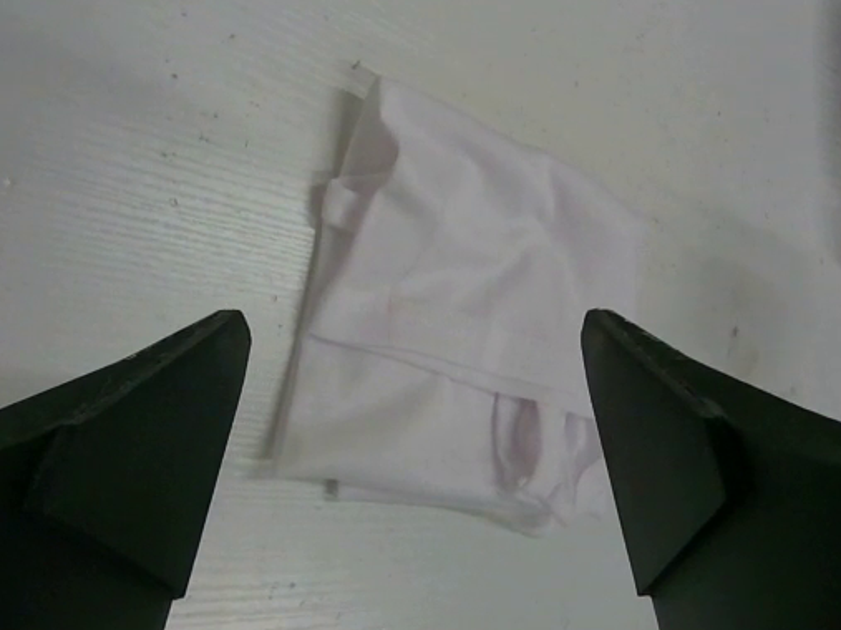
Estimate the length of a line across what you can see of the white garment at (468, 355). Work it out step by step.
True size ≈ 16.6 cm
Edge pixels: (439, 505), (510, 142)
Size in pixels = sqrt((510 - 439)^2 + (505 - 142)^2) = 370 px
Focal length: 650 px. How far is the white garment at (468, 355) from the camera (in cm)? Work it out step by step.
Distance from the camera = focal length * true size / size in pixels = 650 * 16.6 / 370 = 29.2 cm
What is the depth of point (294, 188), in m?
0.26
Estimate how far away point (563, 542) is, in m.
0.33
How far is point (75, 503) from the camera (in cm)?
8.1
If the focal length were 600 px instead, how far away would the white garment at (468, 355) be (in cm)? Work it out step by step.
Distance from the camera = focal length * true size / size in pixels = 600 * 16.6 / 370 = 26.9 cm
